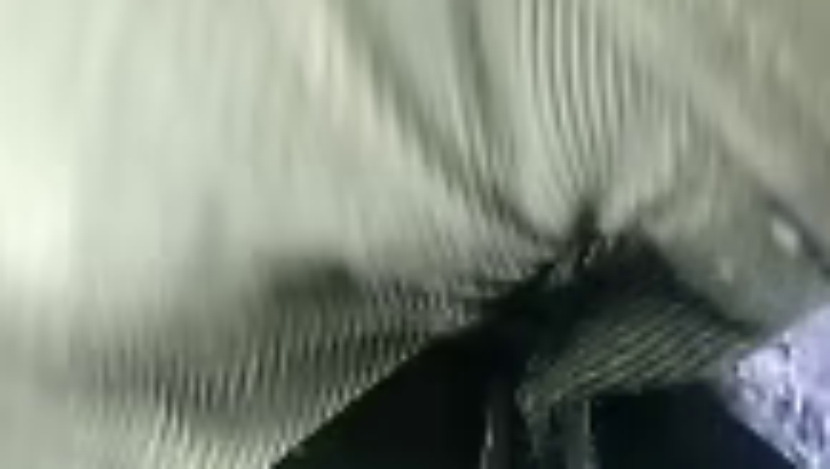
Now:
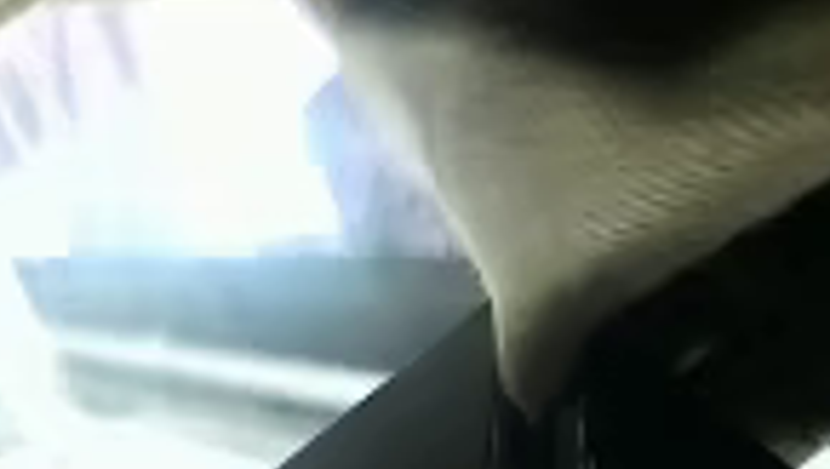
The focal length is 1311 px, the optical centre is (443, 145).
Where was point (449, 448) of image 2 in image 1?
on the gripper
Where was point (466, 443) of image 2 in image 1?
on the gripper
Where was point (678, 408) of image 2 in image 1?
on the gripper
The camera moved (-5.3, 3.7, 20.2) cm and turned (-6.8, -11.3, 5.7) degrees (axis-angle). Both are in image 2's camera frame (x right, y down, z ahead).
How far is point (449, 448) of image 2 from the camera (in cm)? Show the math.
In image 1: it moves with the camera, so can't triangulate
Estimated depth ≈ 11.8 cm
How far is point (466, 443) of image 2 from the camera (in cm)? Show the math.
In image 1: it moves with the camera, so can't triangulate
Estimated depth ≈ 12.0 cm
